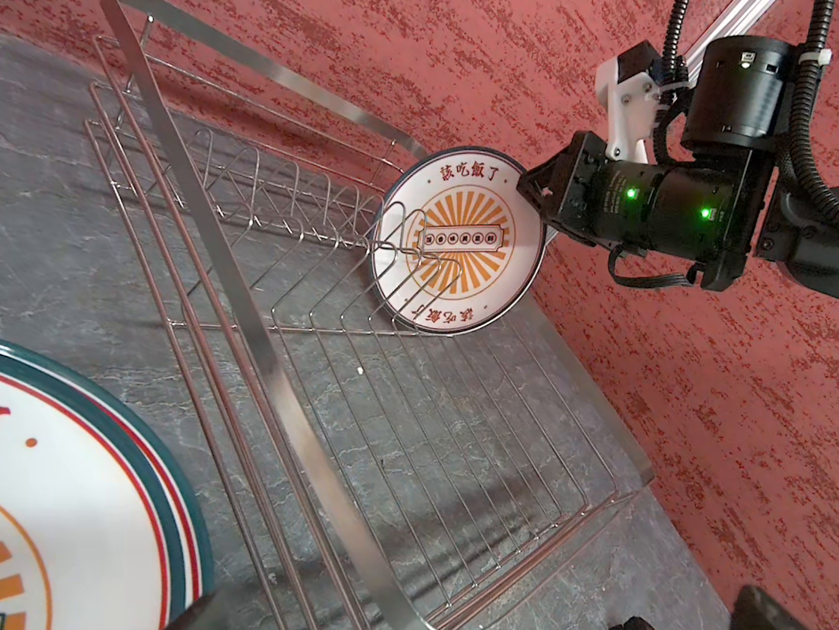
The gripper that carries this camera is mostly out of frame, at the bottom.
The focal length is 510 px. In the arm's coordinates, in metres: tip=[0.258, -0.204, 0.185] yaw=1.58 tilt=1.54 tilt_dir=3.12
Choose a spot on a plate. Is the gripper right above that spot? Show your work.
Plate: pixel (458, 251)
Spot straight below the gripper: below the image
Error right in the image: about 0.045 m
Error up in the image: about 0.403 m
Image right, in the arm's axes = (cos(yaw), sin(yaw)) = (cos(1.58), sin(1.58)) = (-0.009, 1.000)
Image up, in the arm's axes = (-sin(yaw), cos(yaw)) = (-1.000, -0.009)
Move = error right * image right + error up * image up = 0.045 * (-0.009, 1.000) + 0.403 * (-1.000, -0.009) = (-0.403, 0.041) m
New position = tip + move = (0.258, -0.204) + (-0.403, 0.041) = (-0.145, -0.163) m
Distance to move = sqrt((-0.403)^2 + 0.041^2) = 0.405 m
Lined up (within 0.02 m)? 0.405 >= 0.02, so no
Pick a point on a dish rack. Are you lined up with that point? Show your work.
Dish rack: pixel (422, 471)
Spot straight below the gripper: below the image
Error right in the image: about 0.095 m
Error up in the image: about 0.236 m
Image right, in the arm's axes = (cos(yaw), sin(yaw)) = (cos(1.58), sin(1.58)) = (-0.009, 1.000)
Image up, in the arm's axes = (-sin(yaw), cos(yaw)) = (-1.000, -0.009)
Move = error right * image right + error up * image up = 0.095 * (-0.009, 1.000) + 0.236 * (-1.000, -0.009) = (-0.237, 0.093) m
New position = tip + move = (0.258, -0.204) + (-0.237, 0.093) = (0.021, -0.111) m
Distance to move = sqrt((-0.237)^2 + 0.093^2) = 0.255 m
Lined up (within 0.02 m)? 0.255 >= 0.02, so no
